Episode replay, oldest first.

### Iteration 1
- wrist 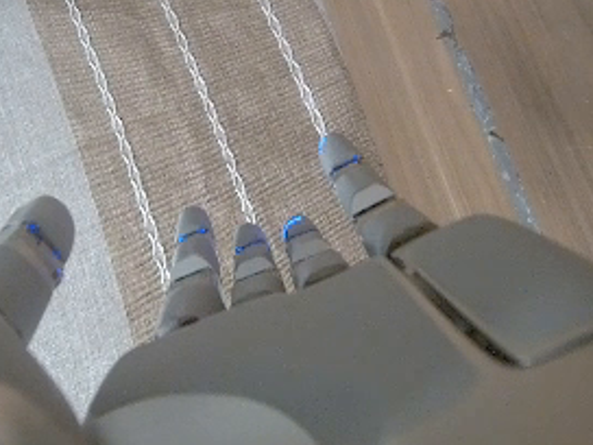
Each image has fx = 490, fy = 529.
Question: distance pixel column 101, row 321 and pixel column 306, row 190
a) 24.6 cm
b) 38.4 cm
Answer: a

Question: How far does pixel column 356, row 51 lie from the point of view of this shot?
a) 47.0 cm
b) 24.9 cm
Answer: a


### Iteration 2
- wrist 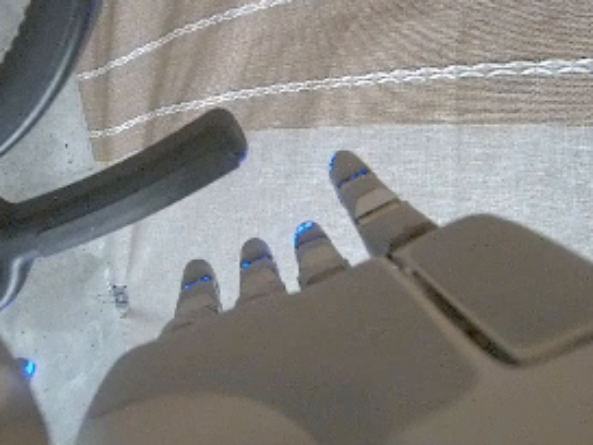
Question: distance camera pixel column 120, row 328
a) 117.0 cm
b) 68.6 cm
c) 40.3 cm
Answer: a

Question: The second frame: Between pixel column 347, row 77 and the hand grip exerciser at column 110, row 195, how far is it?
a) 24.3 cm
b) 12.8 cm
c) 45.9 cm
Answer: c

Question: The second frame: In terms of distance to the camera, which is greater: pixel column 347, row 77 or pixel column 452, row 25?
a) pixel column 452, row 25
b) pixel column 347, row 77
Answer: b

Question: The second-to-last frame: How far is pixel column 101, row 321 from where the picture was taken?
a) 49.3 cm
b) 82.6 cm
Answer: a

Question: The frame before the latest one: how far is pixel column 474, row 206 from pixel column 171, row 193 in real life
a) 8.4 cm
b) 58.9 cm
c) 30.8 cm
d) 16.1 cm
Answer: c

